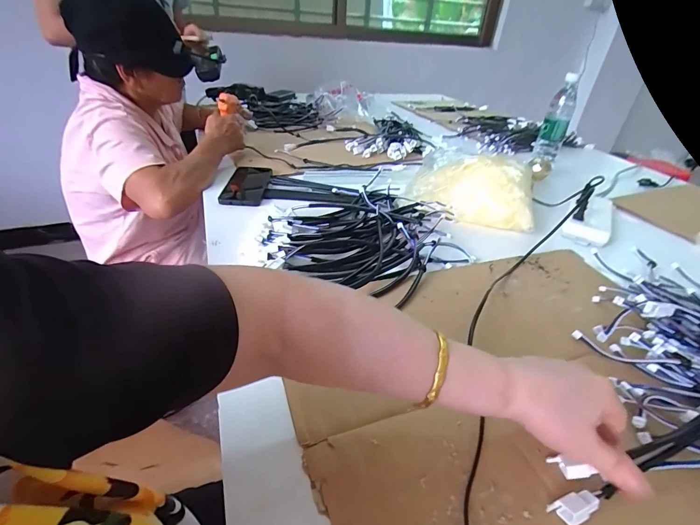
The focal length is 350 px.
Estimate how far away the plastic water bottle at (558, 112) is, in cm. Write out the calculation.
Opposite edges: (576, 73), (541, 158)
Physical size ≈ 25.8 cm
Apparent size = √((576 − 541)² + (158 − 73)²) = 92 px
Depth = focal length × physical size / apparent size = 350 × 25.8 / 92 = 98.2 cm
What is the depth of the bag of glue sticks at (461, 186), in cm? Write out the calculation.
Opposite edges: (406, 187), (532, 208)
Physical size ≈ 25.3 cm
Apparent size = √((532 − 406)² + (208 − 187)²) = 128 px
Depth = focal length × physical size / apparent size = 350 × 25.3 / 128 = 69.2 cm
